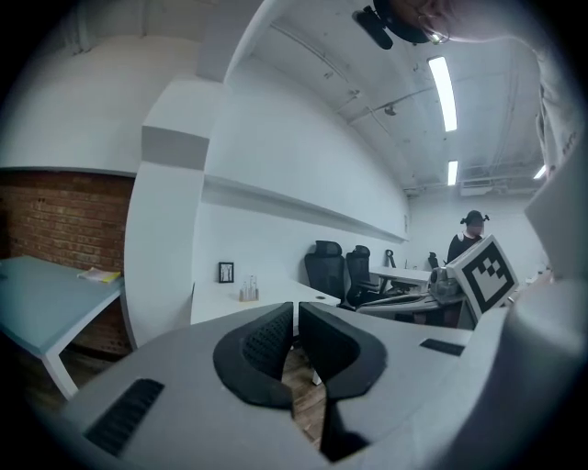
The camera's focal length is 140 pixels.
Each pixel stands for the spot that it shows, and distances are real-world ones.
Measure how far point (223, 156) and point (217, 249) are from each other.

661mm

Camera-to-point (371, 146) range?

2398mm

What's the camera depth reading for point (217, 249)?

939mm

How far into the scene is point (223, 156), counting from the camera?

816mm

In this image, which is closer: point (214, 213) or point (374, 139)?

Point (214, 213)

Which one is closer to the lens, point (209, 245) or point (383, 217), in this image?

Point (209, 245)

